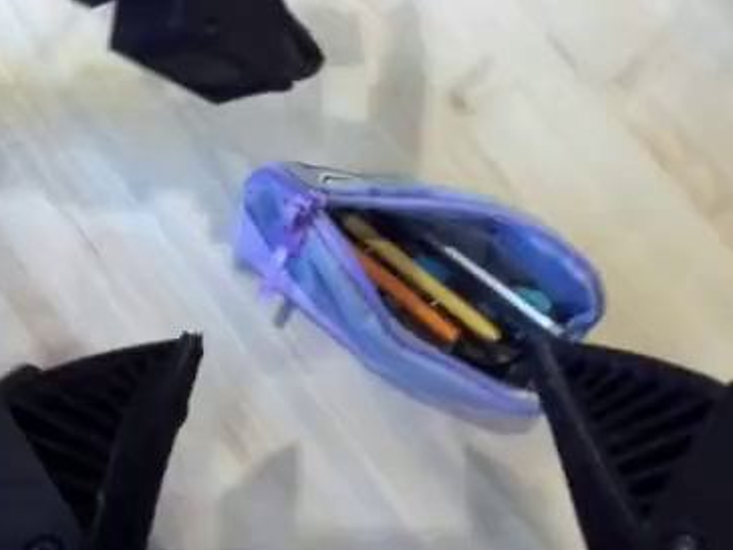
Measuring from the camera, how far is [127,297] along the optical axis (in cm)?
46.3

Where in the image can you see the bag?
(397,299)

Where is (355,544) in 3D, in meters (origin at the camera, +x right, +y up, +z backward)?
(-0.007, -0.162, -0.439)

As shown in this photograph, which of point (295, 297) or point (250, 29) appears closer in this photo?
point (250, 29)

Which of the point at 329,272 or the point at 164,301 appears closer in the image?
the point at 329,272

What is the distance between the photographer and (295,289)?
0.445 meters

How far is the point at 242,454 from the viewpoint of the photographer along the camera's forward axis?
447 mm

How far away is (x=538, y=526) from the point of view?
1.467 ft

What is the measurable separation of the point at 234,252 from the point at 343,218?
8.0 cm

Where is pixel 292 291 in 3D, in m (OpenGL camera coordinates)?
(-0.045, -0.010, -0.450)

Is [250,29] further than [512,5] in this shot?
No

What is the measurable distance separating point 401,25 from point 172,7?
1.031ft

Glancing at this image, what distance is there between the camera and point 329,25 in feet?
1.684

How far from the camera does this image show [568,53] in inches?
20.47

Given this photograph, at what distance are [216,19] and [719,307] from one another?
387 mm

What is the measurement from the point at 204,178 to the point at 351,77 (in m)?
0.122

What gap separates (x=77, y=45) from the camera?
498mm

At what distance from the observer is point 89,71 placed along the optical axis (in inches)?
19.47
